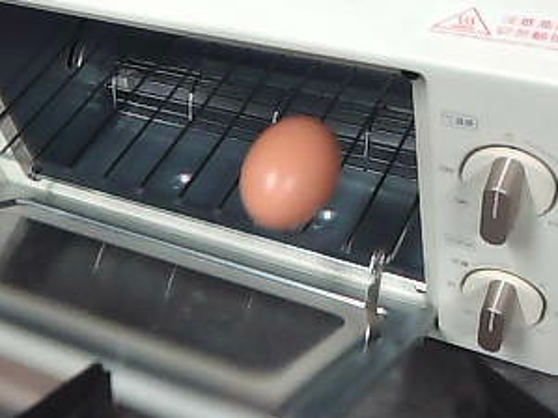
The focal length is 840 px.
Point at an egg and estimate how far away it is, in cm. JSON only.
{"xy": [293, 159], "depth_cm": 40.3}
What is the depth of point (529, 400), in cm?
10.6
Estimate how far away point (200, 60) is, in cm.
59.5
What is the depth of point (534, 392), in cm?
42.5
